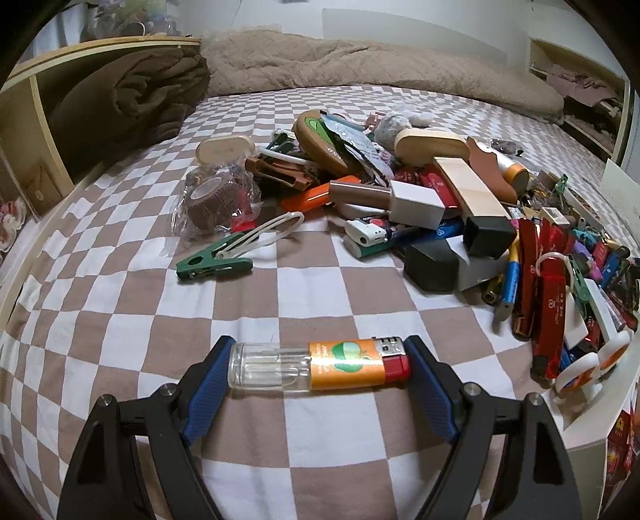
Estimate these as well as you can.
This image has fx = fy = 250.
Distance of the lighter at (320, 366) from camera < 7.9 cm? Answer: no
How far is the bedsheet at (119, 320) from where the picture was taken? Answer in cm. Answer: 12.0 cm
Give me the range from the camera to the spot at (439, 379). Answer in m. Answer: 0.076 m
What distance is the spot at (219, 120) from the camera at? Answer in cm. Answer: 43.7 cm
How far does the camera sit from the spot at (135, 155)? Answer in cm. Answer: 33.6 cm
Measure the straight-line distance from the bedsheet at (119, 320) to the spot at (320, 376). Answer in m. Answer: 0.133 m
